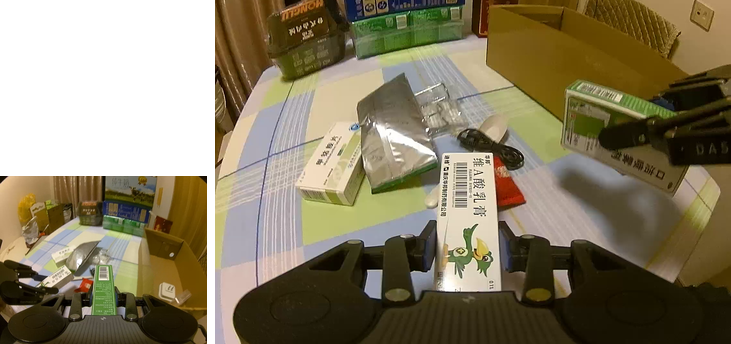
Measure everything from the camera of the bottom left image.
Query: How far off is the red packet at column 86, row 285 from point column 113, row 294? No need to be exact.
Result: 7 in
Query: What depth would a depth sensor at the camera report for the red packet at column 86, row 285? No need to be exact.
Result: 11 in
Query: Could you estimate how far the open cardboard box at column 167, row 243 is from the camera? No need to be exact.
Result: 14 in
